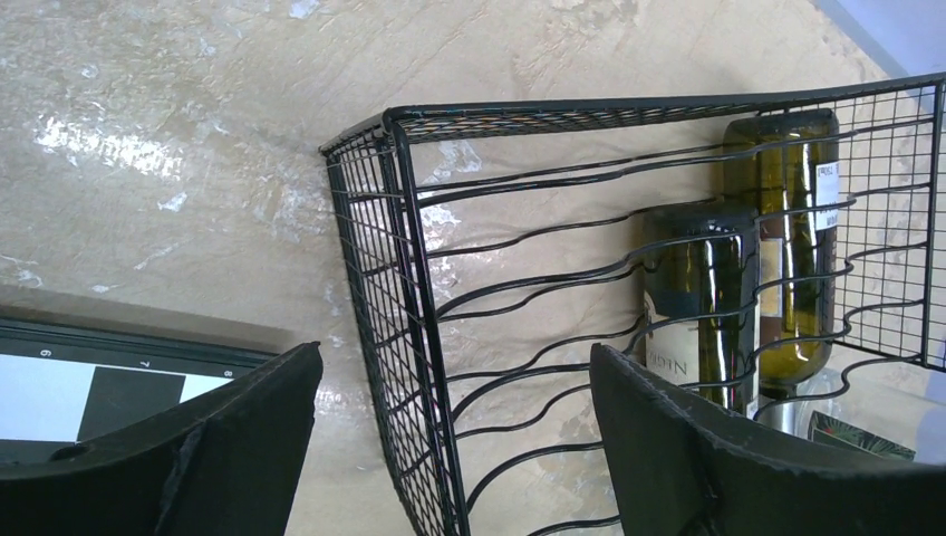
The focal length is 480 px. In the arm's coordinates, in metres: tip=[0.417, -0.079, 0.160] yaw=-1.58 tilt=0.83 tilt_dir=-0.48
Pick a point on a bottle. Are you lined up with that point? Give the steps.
Bottle: at (701, 273)
Going straight down, the gripper lands at: (361, 291)
Offset right in the image ≈ 0.201 m
Offset up in the image ≈ 0.006 m
Image right, in the arm's axes = (cos(yaw), sin(yaw)) = (cos(-1.58), sin(-1.58)) = (-0.009, -1.000)
Image up, in the arm's axes = (-sin(yaw), cos(yaw)) = (1.000, -0.009)
Move = offset right × image right + offset up × image up = 0.201 × (-0.009, -1.000) + 0.006 × (1.000, -0.009) = (0.004, -0.201) m
Goal = tip + move = (0.417, -0.079) + (0.004, -0.201) = (0.421, -0.280) m
Length of the move = √(0.004² + (-0.201)²) = 0.201 m
Lined up (within 0.02 m)? 0.201 ≥ 0.02, so no
